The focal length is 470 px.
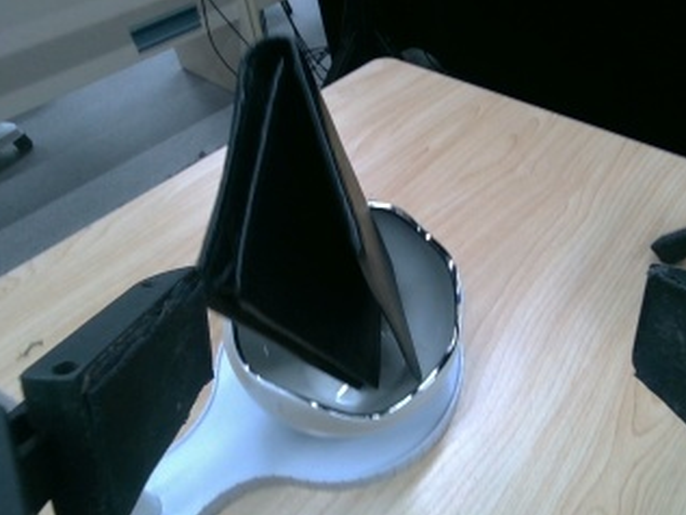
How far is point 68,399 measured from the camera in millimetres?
60

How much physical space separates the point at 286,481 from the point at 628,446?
205 mm

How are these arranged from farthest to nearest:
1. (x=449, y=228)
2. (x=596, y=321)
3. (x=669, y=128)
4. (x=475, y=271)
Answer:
(x=669, y=128) → (x=449, y=228) → (x=475, y=271) → (x=596, y=321)

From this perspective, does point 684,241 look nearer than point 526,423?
No

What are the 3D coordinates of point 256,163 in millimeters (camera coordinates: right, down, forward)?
(-28, -31, 154)

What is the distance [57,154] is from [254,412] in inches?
66.45

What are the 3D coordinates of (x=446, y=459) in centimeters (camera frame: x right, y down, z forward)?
(6.3, 12.2, 27.8)

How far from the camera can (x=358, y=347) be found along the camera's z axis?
256mm

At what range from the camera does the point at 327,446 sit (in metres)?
0.280

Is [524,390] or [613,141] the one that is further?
[613,141]

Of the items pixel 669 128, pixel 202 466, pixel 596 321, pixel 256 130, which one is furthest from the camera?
pixel 669 128

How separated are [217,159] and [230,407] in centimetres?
29.8

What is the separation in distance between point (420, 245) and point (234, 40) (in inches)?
61.44

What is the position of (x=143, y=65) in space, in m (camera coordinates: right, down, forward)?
(-0.846, -0.818, 2.045)

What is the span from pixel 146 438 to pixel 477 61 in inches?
63.66

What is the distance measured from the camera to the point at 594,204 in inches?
16.11

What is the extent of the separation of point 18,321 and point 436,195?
14.46 inches

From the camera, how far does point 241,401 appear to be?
1.005 feet

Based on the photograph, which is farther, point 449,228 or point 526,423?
point 449,228

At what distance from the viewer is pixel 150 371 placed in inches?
2.94

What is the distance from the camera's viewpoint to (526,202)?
0.420m

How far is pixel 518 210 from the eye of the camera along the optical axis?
414 millimetres

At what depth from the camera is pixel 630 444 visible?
271mm
